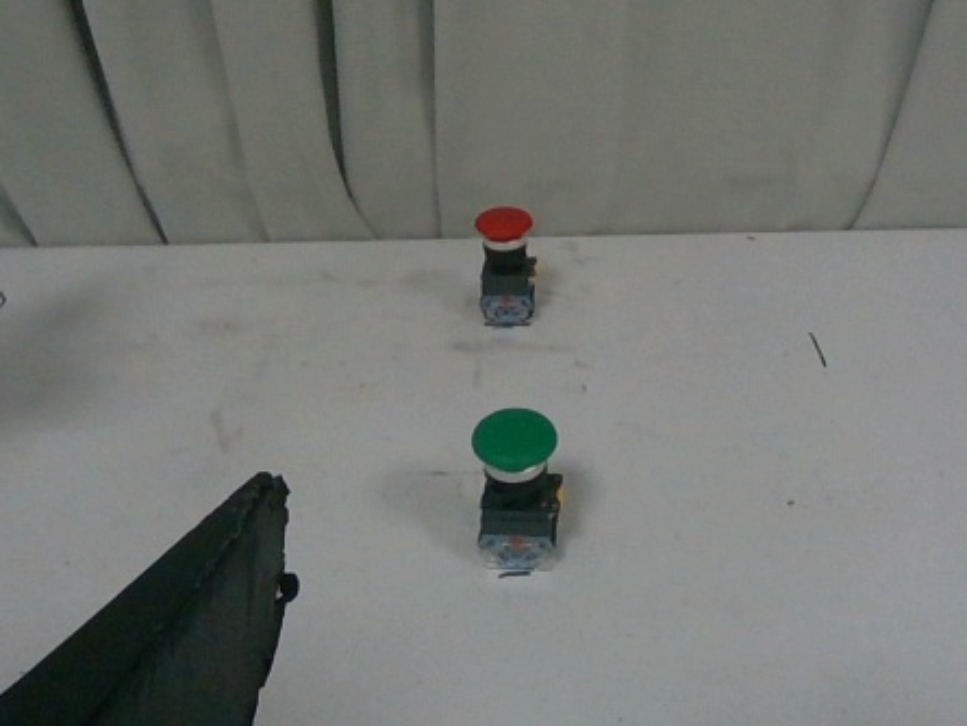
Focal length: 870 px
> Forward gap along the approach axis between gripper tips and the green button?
About 217mm.
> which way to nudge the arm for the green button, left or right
Left.
